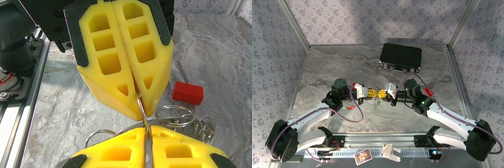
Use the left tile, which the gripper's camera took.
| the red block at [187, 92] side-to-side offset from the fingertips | right 8.4 centimetres |
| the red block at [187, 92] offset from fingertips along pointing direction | 24.2 centimetres |
